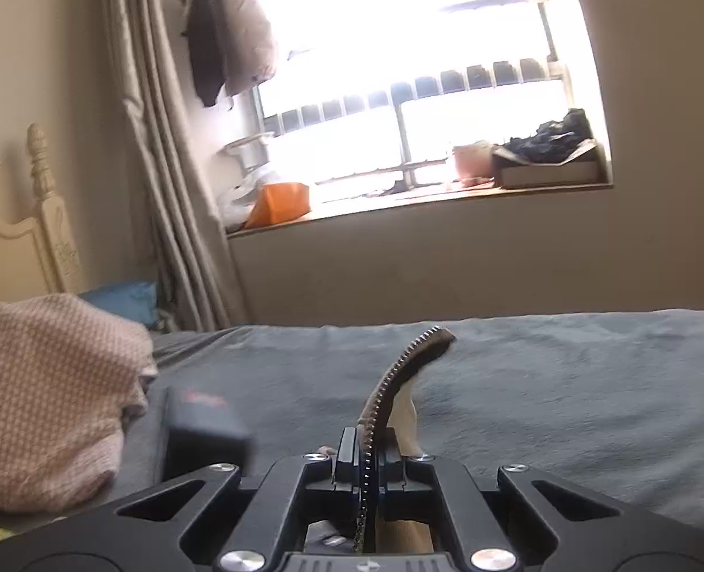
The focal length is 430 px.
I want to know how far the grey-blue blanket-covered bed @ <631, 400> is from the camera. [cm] 36.3cm
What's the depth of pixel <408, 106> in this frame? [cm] 188.8cm
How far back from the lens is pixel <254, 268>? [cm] 166.1cm
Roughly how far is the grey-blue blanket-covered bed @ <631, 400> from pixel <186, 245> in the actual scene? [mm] 1477mm
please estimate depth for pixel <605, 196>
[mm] 1060mm
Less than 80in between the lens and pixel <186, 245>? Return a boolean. true
